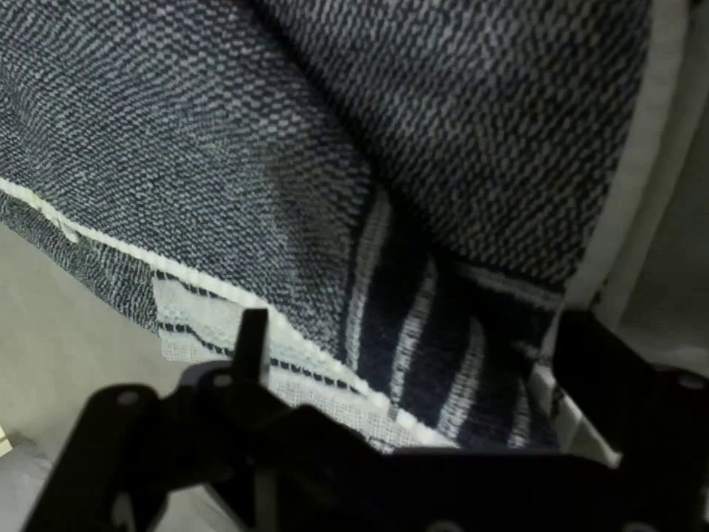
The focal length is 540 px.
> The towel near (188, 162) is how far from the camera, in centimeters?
21cm
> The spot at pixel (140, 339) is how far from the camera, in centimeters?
35cm
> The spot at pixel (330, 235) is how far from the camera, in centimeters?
17cm
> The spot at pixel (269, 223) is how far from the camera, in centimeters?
19cm
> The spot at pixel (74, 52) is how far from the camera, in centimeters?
20cm
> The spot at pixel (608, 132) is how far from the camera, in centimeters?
13cm
